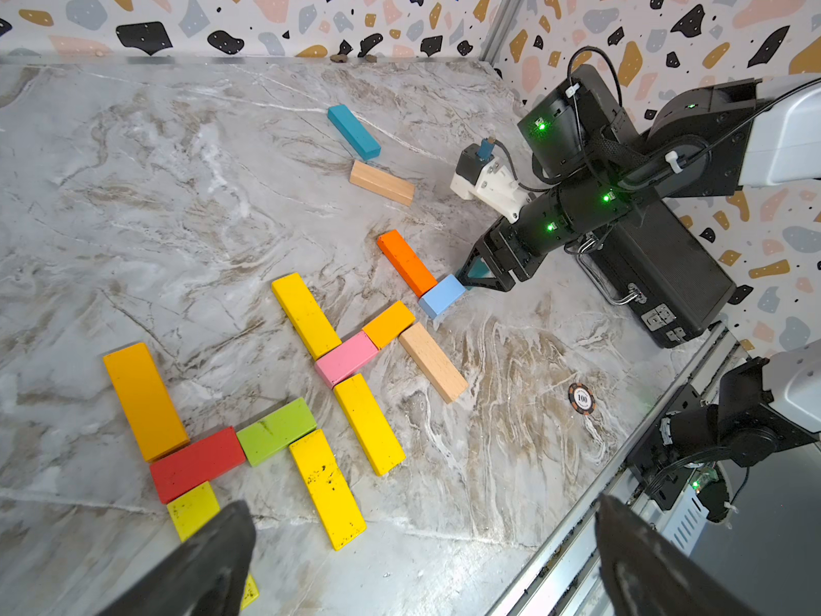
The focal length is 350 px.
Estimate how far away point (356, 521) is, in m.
0.29
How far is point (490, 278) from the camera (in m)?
0.42
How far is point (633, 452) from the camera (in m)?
0.44
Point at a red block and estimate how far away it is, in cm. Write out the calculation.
Pixel: (197, 464)
Opposite edges: (188, 447), (205, 481)
Span in the image = √((205 − 188)² + (481 − 447)²) = 38 px
Real span ≈ 2.9 cm
Distance = focal length × real span ÷ span in the image = 350 × 2.9 ÷ 38 = 26.7 cm
